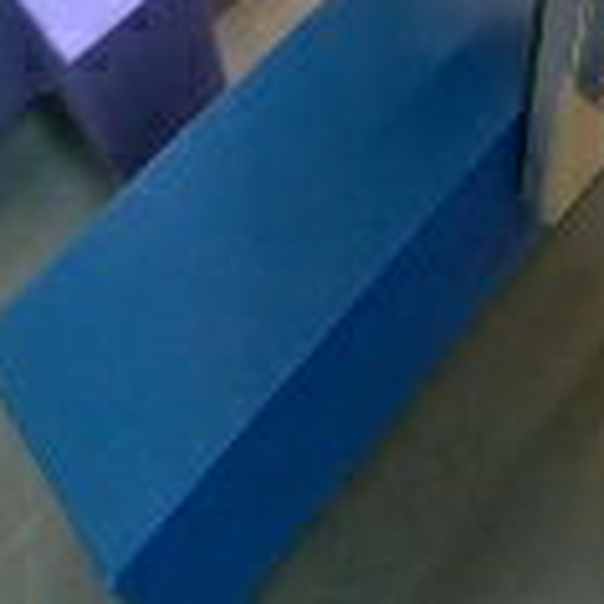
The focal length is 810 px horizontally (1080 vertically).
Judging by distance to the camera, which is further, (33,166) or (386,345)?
(33,166)

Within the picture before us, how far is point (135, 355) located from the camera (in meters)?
0.133

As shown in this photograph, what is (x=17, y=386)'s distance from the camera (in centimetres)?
13.4

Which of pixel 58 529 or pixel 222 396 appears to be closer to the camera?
pixel 222 396

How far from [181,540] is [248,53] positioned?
9.7 centimetres

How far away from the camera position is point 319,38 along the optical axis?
0.507 ft

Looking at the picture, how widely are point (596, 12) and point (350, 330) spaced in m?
0.055

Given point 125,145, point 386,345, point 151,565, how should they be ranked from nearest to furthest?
point 151,565 < point 386,345 < point 125,145

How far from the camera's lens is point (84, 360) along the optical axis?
134 mm

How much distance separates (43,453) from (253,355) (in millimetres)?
33

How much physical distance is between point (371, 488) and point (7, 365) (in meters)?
0.062

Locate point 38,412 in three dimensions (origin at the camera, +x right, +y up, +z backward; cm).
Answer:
(-4.0, -1.3, -13.2)

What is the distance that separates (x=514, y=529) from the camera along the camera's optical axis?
0.139 metres

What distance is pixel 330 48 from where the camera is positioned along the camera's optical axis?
0.153 metres

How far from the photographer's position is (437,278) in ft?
0.487

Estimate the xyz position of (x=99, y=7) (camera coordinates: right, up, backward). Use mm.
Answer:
(-39, 44, -163)

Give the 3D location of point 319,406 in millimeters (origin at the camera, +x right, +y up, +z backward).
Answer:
(3, -13, -139)

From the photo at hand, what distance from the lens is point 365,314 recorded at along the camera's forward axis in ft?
0.445

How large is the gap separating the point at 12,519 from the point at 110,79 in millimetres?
66

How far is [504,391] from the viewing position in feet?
0.489

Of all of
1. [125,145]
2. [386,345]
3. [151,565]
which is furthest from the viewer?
[125,145]

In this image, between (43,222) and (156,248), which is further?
(43,222)
